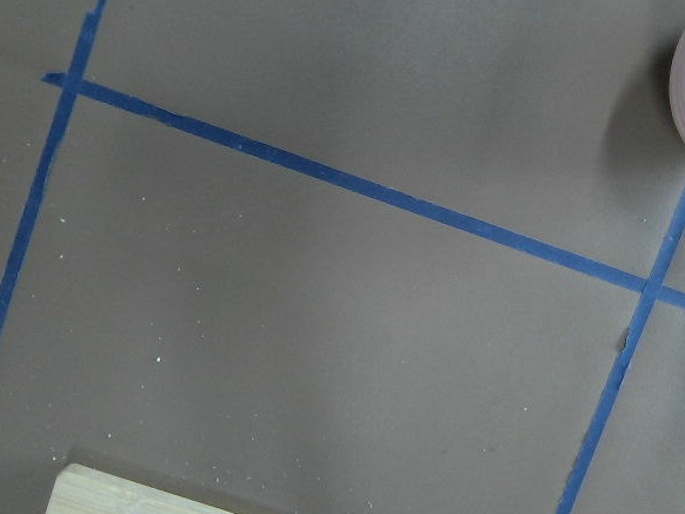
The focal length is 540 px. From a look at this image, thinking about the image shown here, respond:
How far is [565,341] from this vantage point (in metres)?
0.365

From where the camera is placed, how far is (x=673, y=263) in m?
0.360

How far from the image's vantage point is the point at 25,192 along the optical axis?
0.357 metres

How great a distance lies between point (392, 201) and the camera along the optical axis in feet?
1.171

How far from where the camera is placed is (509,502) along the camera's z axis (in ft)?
1.235

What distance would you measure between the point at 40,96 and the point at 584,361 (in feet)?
1.305

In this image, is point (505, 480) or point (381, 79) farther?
point (505, 480)

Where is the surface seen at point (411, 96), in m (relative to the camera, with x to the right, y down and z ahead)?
(0.045, -0.104, 0.350)

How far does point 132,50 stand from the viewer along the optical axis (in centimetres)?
34.8

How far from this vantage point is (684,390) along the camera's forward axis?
36.8 centimetres

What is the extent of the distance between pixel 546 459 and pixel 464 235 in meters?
0.165

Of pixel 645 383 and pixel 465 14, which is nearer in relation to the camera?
pixel 465 14

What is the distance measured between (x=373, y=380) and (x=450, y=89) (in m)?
0.199

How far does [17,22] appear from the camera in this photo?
347 millimetres

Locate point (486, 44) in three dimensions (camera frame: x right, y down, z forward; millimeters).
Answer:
(93, -137, 347)

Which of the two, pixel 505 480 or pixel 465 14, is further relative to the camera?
pixel 505 480

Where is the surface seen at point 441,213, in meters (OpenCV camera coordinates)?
(0.066, -0.028, 0.357)

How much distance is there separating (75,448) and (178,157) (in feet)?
0.684

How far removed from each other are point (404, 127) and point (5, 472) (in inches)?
13.96

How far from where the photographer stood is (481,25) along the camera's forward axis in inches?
13.61

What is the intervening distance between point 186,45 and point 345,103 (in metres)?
0.107
